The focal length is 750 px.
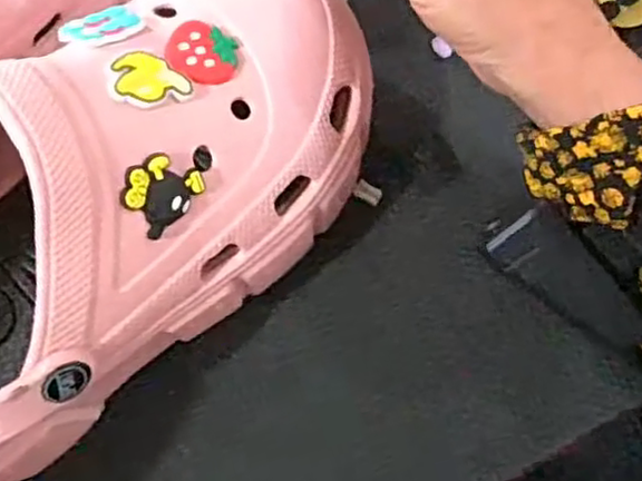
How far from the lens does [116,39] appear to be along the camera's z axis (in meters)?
0.26

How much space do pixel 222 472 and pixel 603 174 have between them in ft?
0.64

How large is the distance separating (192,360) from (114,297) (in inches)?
3.23

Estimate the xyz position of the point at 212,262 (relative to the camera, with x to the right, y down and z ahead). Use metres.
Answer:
(-0.039, 0.007, 0.273)

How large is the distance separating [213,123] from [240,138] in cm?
1.1

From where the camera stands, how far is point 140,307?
0.26m

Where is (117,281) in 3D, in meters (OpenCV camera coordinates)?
(-0.067, 0.013, 0.252)

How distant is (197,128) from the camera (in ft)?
0.86

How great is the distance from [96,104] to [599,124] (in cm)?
16.8

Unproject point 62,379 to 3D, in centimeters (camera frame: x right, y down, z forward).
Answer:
(-8.3, 4.4, 24.9)

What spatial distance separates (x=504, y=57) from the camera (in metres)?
0.25

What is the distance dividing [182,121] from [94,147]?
0.109ft

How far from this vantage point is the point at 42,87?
0.23 metres

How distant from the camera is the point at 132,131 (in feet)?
0.81

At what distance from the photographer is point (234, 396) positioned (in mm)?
329

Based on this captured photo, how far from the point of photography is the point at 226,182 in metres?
0.27

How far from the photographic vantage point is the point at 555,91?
0.827 feet

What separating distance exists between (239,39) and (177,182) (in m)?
0.06
